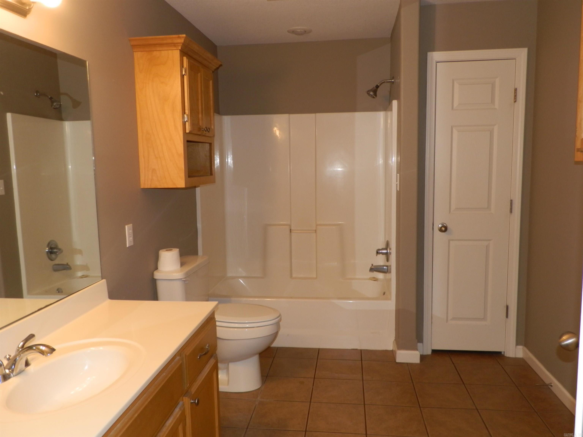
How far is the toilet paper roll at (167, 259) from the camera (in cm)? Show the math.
Endpoints: (157, 261), (180, 261)
Real size ≈ 13.6 cm
Size in the image = 180 - 157 = 23 px
Focal length ≈ 470 px
Depth = focal length · real size / size in the image = 470 · 13.6 / 23 = 277.9 cm
